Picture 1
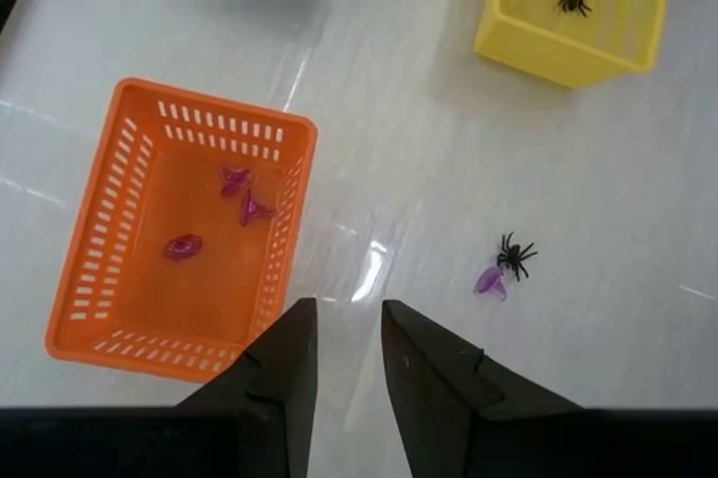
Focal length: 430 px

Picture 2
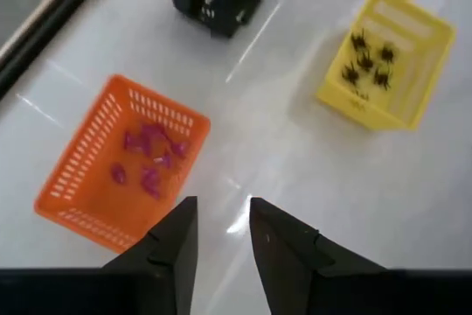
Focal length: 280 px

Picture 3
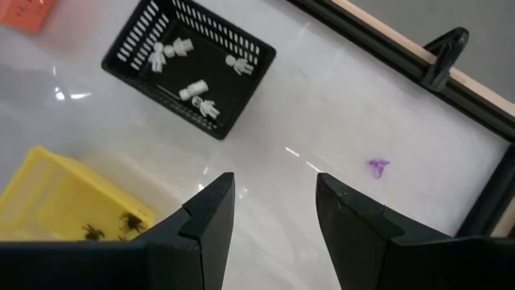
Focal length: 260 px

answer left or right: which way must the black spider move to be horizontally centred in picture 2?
left

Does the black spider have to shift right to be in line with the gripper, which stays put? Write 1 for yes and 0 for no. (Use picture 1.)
0

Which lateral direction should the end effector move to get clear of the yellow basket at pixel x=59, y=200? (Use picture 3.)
right

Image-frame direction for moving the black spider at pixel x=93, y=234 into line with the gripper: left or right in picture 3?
right

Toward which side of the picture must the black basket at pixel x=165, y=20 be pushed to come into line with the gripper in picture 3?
right

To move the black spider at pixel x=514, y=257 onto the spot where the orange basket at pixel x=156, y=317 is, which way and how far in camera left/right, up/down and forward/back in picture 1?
left 0.243 metres, down 0.037 metres and back 0.034 metres

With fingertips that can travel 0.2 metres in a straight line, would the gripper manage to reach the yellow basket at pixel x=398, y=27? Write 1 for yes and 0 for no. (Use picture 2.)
0

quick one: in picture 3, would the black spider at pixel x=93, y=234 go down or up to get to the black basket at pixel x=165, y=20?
up

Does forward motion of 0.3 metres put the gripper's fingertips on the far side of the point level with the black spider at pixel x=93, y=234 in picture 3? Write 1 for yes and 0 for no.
1

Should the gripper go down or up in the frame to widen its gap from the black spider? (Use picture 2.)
down

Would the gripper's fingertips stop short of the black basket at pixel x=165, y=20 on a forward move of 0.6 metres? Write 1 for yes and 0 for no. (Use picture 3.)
0

